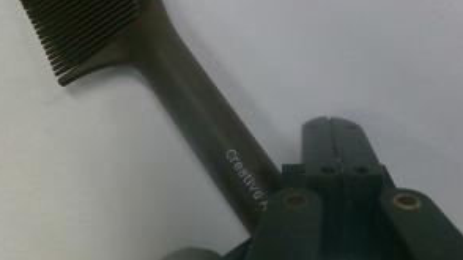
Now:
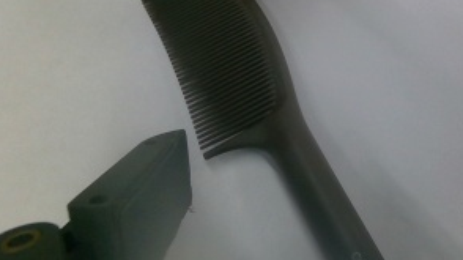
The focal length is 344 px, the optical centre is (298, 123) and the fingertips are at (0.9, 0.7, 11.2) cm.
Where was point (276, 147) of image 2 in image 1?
[141, 59]
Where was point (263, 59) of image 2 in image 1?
out of view
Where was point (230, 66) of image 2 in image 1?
out of view
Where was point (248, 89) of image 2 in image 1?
[104, 2]
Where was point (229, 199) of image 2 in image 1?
[97, 127]
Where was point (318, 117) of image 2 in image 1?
[193, 26]
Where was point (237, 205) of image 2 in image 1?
[107, 132]
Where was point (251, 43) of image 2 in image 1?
out of view
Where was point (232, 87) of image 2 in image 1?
[87, 4]
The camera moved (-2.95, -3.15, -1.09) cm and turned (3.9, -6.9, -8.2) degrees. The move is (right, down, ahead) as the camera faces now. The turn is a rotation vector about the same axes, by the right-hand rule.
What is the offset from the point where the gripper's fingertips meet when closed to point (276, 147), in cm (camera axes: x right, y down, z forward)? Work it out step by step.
In image 1: (141, 59)
Lens distortion: small
With the camera's turn undone = (141, 59) rotated by (-3.9, 6.9, 8.2) degrees = (198, 68)
Shift in y = 68 - 147 = -79 px
Pixels from centre = 68 - 123 = -55 px
Depth = (focal length · move down - pixels from centre · move ahead) / shift = (344 · (-3.15) - (-55) · (-1.09)) / (-79) = (-1083.6 - 59.95) / (-79) = -1143.55 / (-79) = 14.5 cm
Right of the camera = (x - centre x) · depth / focal length = (276 - 298) · 14.5 / 344 = -0.9 cm
Down from the camera = (y - centre y) · depth / focal length = (147 - 123) · 14.5 / 344 = 1.0 cm
From the fingertips = (right, down, depth) - fingertips = (-0.9, 1.0, 14.5) - (0.9, 0.7, 11.2) = (-1.8, 0.3, 3.3) cm
Between the fingers? no
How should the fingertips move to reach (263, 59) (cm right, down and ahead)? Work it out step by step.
In image 1: out of view, so can't triangulate
Estimated depth ≈ 16.0 cm
Right of the camera = (x - centre x) · depth / focal length = (263 - 298) · 16.0 / 344 = -1.6 cm
Down from the camera = (y - centre y) · depth / focal length = (59 - 123) · 16.0 / 344 = -3.0 cm
From the fingertips = (right, down, depth) - fingertips = (-1.6, -3.0, 16.0) - (0.9, 0.7, 11.2) = (-2.5, -3.7, 4.8) cm
Between the fingers? no
